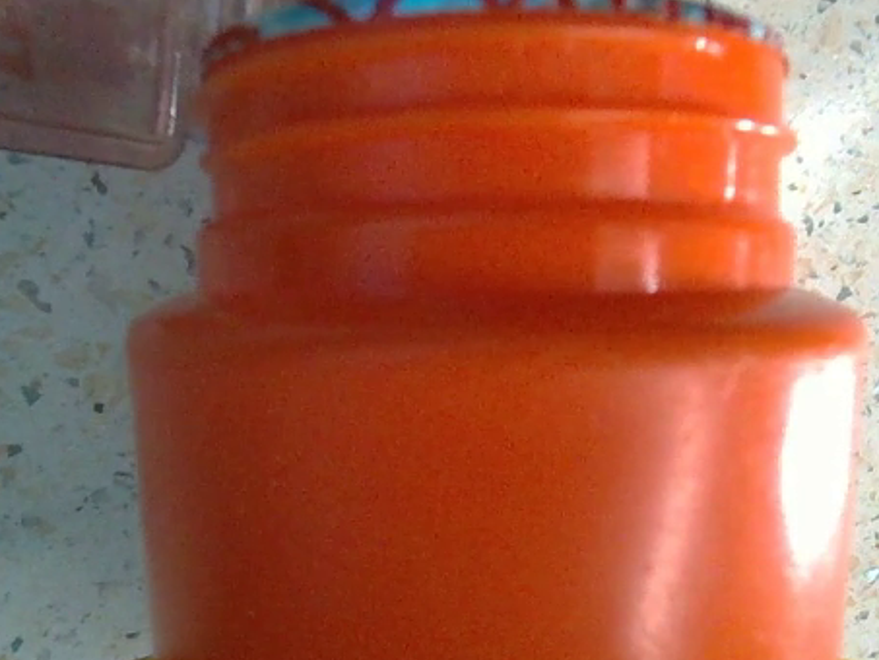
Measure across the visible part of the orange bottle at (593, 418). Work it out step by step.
Real size ≈ 5.2 cm
Endpoints: (136, 418), (860, 418)
Apparent size = 860 - 136 = 724 px
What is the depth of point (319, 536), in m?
0.047
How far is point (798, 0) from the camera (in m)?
0.110
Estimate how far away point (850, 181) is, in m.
0.121
